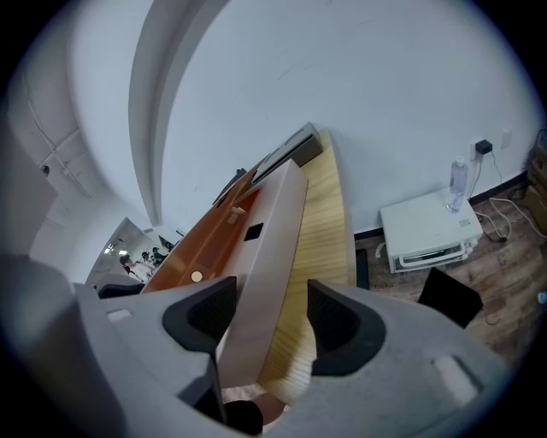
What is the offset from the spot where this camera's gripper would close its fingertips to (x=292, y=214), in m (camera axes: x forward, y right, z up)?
(0.039, 0.030, 0.055)

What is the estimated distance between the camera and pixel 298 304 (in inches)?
4.40

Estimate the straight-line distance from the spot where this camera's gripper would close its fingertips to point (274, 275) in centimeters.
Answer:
1.2

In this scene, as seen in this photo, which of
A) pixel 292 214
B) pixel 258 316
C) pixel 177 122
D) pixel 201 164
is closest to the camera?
pixel 258 316

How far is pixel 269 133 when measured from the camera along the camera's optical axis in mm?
461

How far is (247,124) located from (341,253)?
0.554 metres

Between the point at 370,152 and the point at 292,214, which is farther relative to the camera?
the point at 370,152

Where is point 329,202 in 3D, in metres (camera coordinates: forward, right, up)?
(0.170, 0.080, 0.020)

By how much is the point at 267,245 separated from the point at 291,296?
0.063 meters

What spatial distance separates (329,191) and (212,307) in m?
0.195

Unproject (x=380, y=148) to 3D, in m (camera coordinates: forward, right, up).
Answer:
(0.355, 0.395, 0.248)

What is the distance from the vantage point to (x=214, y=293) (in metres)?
0.064

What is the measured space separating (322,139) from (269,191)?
300 millimetres

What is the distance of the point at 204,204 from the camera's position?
1.016 meters

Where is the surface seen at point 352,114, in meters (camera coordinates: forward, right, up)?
(0.316, 0.263, 0.335)

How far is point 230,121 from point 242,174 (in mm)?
231

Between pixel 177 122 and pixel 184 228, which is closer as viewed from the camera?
pixel 177 122

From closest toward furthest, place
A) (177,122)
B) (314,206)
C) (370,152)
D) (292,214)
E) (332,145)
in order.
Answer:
1. (292,214)
2. (314,206)
3. (332,145)
4. (370,152)
5. (177,122)

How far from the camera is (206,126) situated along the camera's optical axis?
1.595 feet

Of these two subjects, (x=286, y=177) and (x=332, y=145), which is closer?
(x=286, y=177)

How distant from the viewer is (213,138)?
53.2cm

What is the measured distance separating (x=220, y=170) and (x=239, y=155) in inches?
6.97

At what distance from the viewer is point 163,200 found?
4.098 feet

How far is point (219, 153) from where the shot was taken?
1.957 feet

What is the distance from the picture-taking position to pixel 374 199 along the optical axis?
0.520 m

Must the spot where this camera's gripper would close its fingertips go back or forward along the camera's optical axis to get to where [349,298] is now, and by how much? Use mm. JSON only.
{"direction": "back", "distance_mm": 53}

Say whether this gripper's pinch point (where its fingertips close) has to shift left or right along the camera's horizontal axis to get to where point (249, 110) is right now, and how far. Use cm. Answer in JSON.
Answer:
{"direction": "left", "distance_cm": 7.7}
